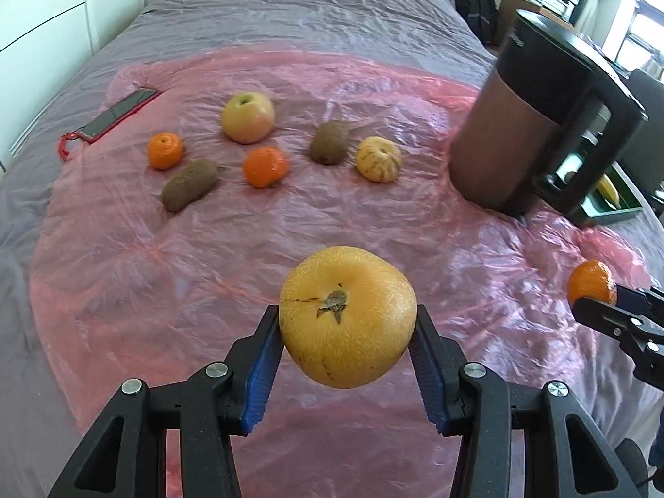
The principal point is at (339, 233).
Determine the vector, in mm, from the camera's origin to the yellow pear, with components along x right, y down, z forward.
(1, 25, 93)
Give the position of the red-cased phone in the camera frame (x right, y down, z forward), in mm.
(-378, -203, 365)
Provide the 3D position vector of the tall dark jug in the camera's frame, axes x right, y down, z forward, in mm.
(184, -114, 241)
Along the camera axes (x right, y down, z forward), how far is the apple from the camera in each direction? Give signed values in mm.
(-111, -140, 320)
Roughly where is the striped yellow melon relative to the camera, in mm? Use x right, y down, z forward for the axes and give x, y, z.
(40, -84, 313)
